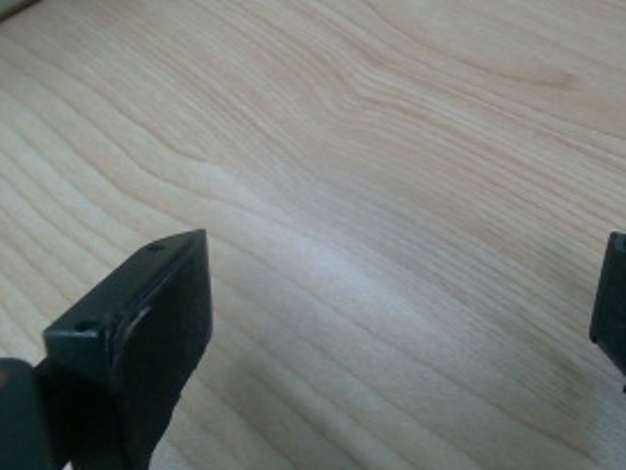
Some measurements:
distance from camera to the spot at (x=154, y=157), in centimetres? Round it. 15 cm.
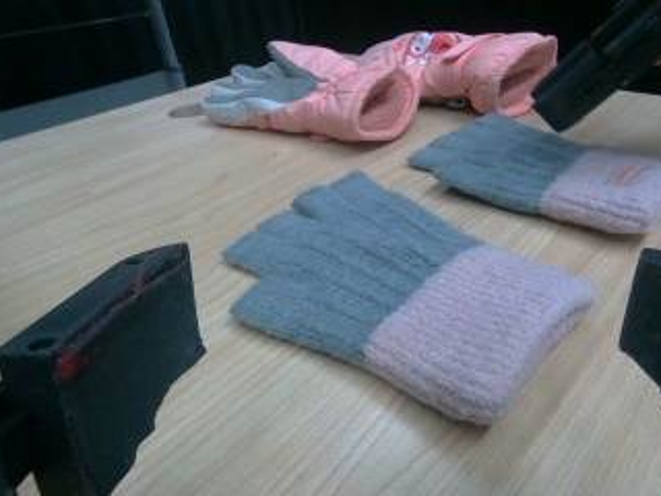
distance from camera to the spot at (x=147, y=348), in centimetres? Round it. 8 cm.
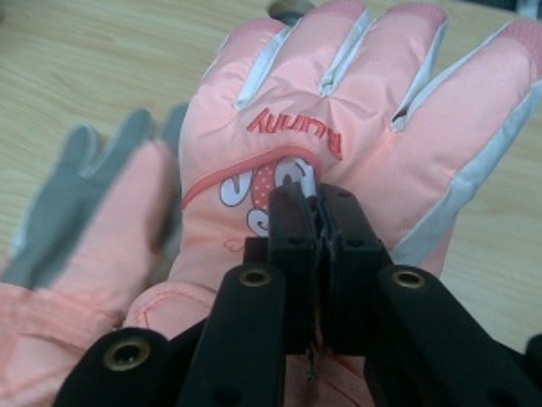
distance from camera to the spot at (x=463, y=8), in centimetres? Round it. 39 cm.
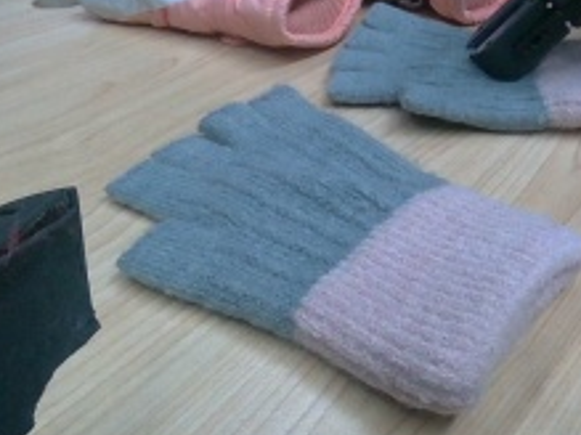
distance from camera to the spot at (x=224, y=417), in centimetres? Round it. 15 cm.
